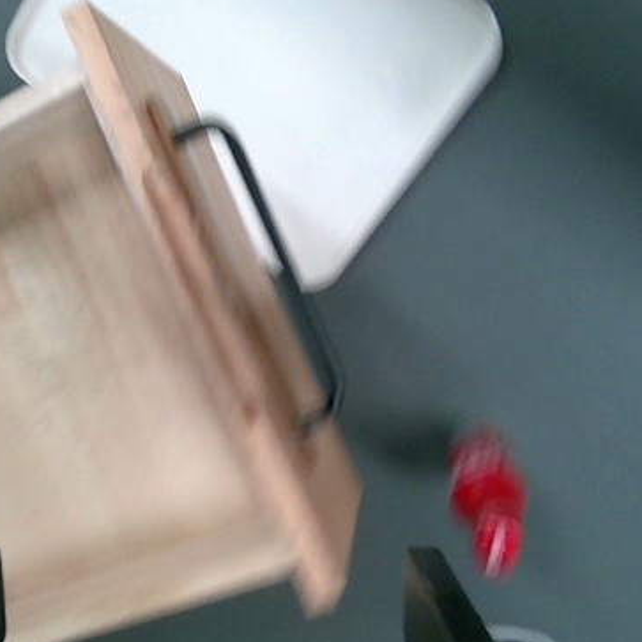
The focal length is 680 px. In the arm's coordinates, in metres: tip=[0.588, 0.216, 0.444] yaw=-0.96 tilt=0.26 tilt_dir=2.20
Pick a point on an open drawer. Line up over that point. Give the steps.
Open drawer: pixel (39, 397)
Where the gripper would land: (365, 317)
Offset right in the picture ≈ -0.165 m
Offset up in the picture ≈ -0.018 m
Picture right, in the arm's axes = (cos(yaw), sin(yaw)) = (cos(-0.96), sin(-0.96)) = (0.574, -0.819)
Picture up, in the arm's axes = (-sin(yaw), cos(yaw)) = (0.819, 0.574)
Move = offset right × picture right + offset up × picture up = -0.165 × (0.574, -0.819) + (-0.018) × (0.819, 0.574) = (-0.109, 0.125) m
Target = tip + move = (0.588, 0.216) + (-0.109, 0.125) = (0.479, 0.341) m
Length of the move = √((-0.109)² + 0.125²) = 0.166 m
Lined up before the move (within 0.02 m)? 0.166 ≥ 0.02, so no
